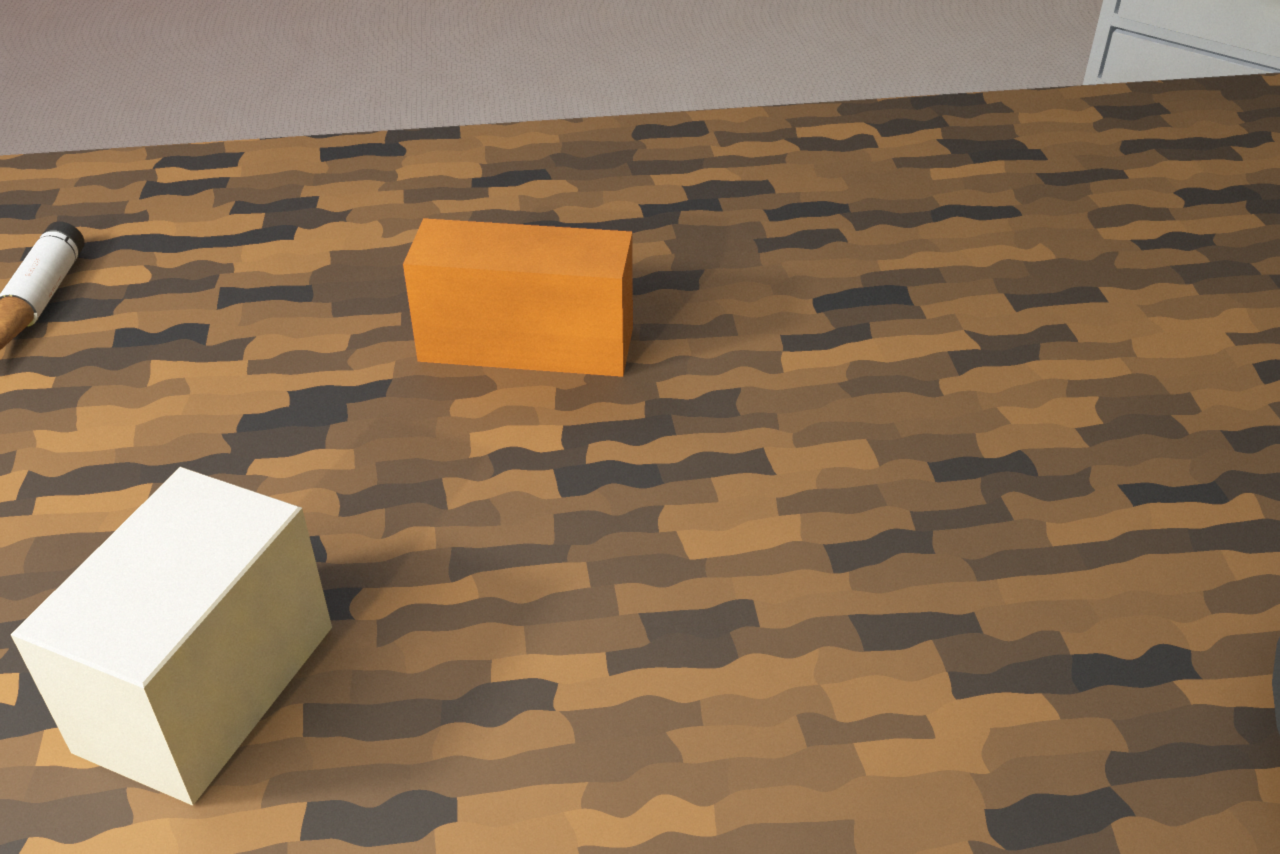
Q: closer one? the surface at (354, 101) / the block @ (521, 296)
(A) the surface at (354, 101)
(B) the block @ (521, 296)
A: B
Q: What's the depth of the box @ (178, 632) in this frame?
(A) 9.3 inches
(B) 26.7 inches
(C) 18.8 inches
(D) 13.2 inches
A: D
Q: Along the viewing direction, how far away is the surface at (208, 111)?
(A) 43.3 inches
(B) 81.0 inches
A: B
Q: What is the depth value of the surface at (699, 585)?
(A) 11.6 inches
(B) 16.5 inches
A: B
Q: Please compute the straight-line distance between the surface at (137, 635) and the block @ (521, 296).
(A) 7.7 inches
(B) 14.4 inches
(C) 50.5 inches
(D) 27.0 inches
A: A
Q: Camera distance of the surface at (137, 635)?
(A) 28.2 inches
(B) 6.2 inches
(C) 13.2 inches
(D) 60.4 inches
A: C
